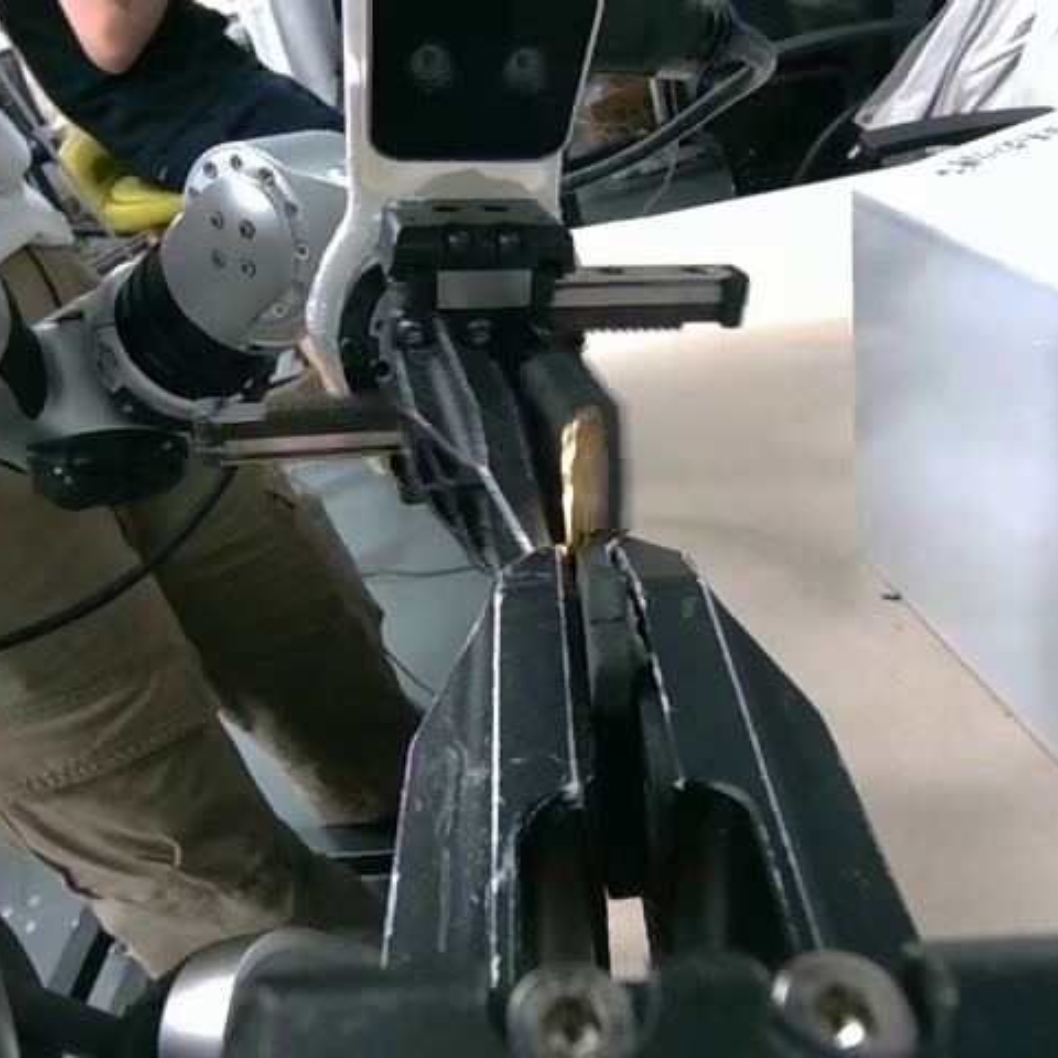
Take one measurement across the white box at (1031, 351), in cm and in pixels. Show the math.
Real span: about 17.9 cm
Edges: (1031, 124), (1031, 730)
Span in pixels = 730 - 124 = 606 px
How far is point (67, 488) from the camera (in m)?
0.322
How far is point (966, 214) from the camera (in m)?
0.224
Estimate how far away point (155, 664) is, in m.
0.561
